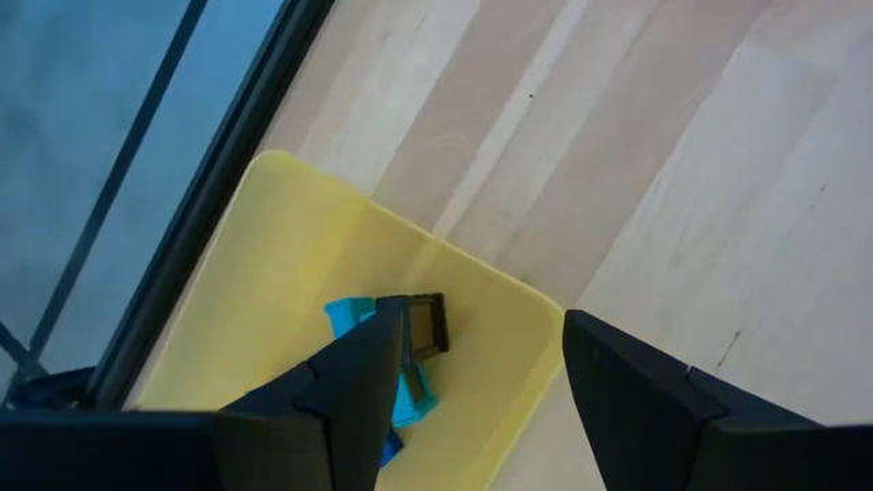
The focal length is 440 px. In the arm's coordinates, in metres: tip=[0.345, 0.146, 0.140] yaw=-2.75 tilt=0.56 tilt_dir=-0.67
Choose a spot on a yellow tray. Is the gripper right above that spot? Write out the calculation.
Yellow tray: at (310, 246)
Where the gripper would land: (535, 316)
Offset right in the image ≈ -0.147 m
Offset up in the image ≈ 0.047 m
Image right, in the arm's axes = (cos(yaw), sin(yaw)) = (cos(-2.75), sin(-2.75)) = (-0.924, -0.382)
Image up, in the arm's axes = (-sin(yaw), cos(yaw)) = (0.382, -0.924)
Move = offset right × image right + offset up × image up = -0.147 × (-0.924, -0.382) + 0.047 × (0.382, -0.924) = (0.154, 0.013) m
New position = tip + move = (0.345, 0.146) + (0.154, 0.013) = (0.499, 0.159) m
Distance to move = √(0.154² + 0.013²) = 0.155 m
Lined up (within 0.02 m)? 0.155 ≥ 0.02, so no
